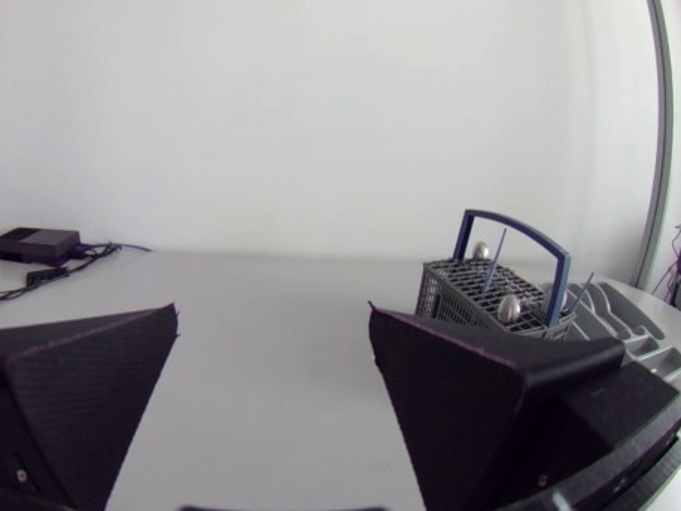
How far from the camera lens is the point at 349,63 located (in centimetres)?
66.8

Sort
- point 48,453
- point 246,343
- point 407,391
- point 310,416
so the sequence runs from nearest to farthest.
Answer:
point 48,453
point 407,391
point 310,416
point 246,343

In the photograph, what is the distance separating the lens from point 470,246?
0.882 metres

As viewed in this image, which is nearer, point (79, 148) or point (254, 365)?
point (254, 365)

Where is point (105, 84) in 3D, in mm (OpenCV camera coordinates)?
(-545, -405, 579)

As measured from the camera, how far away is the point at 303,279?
707 millimetres

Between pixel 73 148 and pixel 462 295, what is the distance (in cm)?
90.1

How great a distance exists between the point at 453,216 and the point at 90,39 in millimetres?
1036

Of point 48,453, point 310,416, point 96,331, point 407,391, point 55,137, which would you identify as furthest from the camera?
point 55,137

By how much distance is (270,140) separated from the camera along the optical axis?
0.706 m

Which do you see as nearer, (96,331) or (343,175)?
(96,331)

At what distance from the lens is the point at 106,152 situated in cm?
64.3

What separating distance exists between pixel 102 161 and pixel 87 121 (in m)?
0.114

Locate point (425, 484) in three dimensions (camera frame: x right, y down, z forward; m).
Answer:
(0.023, 0.055, 0.066)

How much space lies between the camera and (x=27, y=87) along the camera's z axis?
1.705ft

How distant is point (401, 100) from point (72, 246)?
86.7 cm

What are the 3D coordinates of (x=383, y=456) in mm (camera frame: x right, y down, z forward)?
(54, 214, 315)

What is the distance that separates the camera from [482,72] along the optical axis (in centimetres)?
71.6

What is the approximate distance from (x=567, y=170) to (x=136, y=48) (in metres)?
1.232

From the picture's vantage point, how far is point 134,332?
0.232ft

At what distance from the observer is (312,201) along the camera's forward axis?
773 mm

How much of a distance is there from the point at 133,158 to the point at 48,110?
30.7 cm

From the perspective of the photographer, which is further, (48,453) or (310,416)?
(310,416)
